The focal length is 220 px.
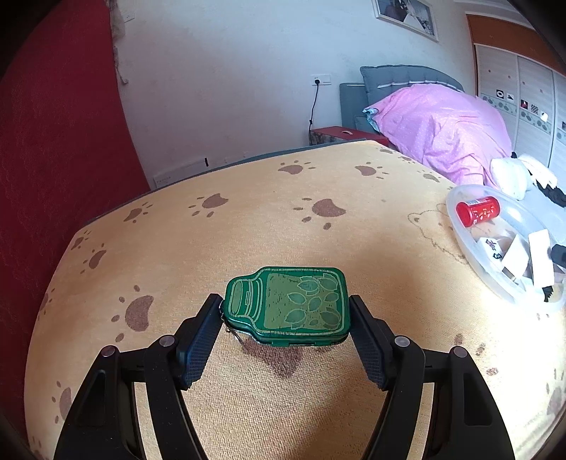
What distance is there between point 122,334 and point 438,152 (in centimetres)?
132.8

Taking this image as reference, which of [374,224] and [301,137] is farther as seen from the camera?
[301,137]

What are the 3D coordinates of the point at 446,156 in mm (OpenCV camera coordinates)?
(839, -432, 832)

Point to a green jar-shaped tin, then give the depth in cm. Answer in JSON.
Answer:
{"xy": [288, 306], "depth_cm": 10.2}

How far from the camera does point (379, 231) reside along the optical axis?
8.83 inches

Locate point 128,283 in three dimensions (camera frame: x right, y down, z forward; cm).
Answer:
(-18.0, 5.0, 20.4)

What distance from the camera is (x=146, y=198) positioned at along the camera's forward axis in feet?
1.214

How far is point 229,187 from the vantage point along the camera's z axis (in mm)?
339

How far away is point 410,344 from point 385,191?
263 millimetres

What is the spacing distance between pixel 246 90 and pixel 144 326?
1.483 meters

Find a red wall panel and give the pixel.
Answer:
(53,177)

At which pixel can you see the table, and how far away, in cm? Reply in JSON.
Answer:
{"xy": [248, 230], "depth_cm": 24.9}

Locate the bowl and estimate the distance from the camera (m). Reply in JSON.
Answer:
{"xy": [460, 237], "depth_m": 0.160}

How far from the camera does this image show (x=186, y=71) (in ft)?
3.151

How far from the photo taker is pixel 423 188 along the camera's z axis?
28.8 centimetres

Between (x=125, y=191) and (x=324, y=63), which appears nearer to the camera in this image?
(x=125, y=191)

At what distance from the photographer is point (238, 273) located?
20.2 cm

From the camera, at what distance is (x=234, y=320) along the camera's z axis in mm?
98

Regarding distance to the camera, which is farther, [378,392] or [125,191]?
[125,191]

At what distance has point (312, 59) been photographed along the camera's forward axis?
3.837 feet

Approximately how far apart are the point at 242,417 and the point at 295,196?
262 millimetres
